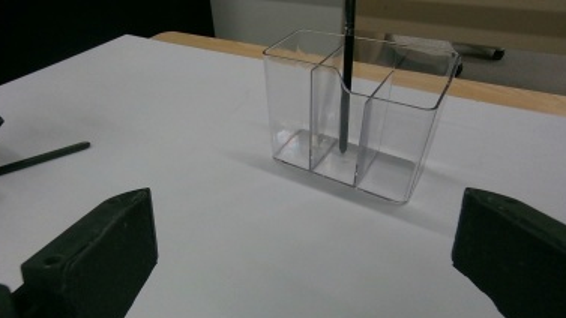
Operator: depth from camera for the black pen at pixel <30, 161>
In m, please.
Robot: 0.33 meters
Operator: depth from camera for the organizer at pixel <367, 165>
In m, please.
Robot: 0.25 meters
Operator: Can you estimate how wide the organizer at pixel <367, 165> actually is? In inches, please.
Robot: 5 inches
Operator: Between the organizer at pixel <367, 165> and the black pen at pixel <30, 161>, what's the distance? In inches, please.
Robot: 13 inches
